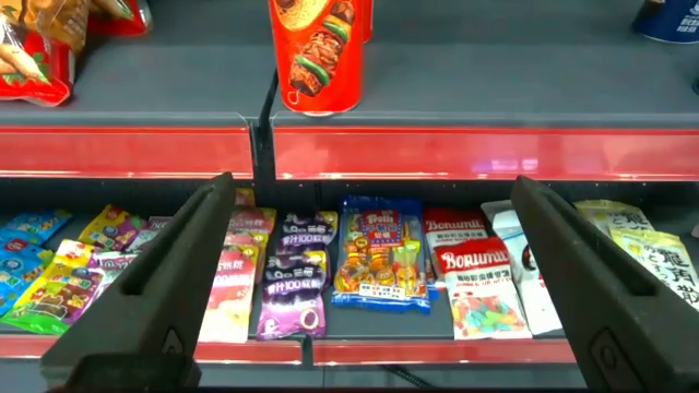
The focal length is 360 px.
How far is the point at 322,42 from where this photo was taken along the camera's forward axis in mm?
236

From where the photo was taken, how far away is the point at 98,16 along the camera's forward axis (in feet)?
1.255

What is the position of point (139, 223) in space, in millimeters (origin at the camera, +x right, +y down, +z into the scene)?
(-420, 40, 722)

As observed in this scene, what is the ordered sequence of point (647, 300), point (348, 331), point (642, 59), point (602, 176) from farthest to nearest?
point (348, 331) > point (642, 59) > point (602, 176) > point (647, 300)

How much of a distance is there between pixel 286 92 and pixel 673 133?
291mm

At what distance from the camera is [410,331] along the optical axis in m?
0.573

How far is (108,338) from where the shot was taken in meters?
0.066

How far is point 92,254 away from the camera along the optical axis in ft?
2.162

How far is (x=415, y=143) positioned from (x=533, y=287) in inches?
18.06

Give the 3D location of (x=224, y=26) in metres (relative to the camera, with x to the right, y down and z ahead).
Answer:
(-0.138, -0.198, 0.401)

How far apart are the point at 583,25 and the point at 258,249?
0.565 meters

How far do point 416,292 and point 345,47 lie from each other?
0.445 meters

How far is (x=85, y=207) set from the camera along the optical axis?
30.18 inches

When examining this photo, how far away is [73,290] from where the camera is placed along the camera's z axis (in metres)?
0.647

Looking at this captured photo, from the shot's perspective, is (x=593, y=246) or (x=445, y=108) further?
(x=445, y=108)

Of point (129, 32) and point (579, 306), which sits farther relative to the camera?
point (129, 32)

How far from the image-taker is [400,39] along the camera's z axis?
1.233 ft

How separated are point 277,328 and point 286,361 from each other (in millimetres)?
59

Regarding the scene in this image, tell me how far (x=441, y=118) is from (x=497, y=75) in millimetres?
95

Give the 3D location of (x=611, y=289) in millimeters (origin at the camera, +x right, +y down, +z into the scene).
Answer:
(58, 19, 79)

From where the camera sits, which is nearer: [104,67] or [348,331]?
[104,67]

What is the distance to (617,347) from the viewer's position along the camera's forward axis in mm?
76

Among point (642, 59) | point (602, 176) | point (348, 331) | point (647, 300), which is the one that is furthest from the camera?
point (348, 331)
